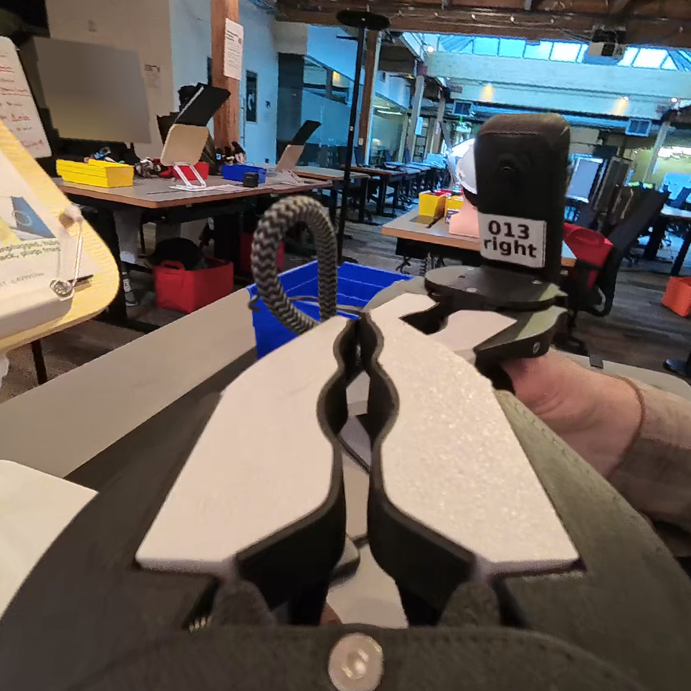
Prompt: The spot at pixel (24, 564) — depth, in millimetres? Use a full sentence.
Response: The camera is separated from the spot at pixel (24, 564) by 295 mm.

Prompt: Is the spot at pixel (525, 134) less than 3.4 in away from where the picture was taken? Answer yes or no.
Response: No

